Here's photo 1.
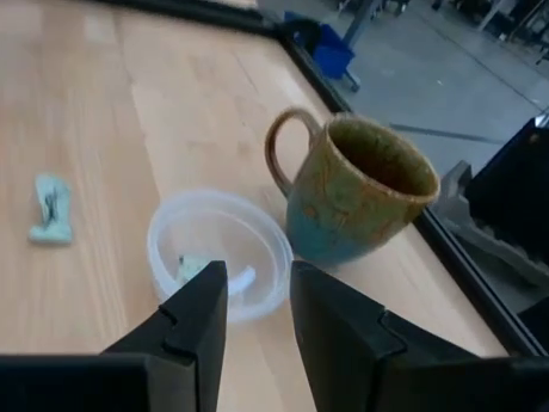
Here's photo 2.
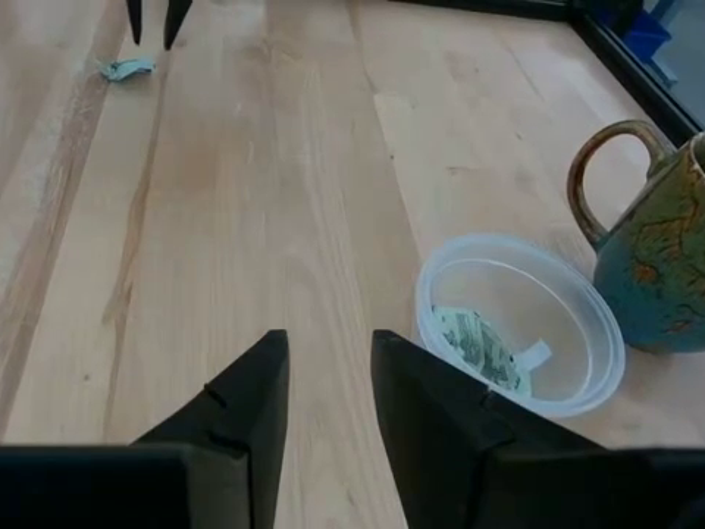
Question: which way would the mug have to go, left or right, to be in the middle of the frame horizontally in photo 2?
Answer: left

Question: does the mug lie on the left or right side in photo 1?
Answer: right

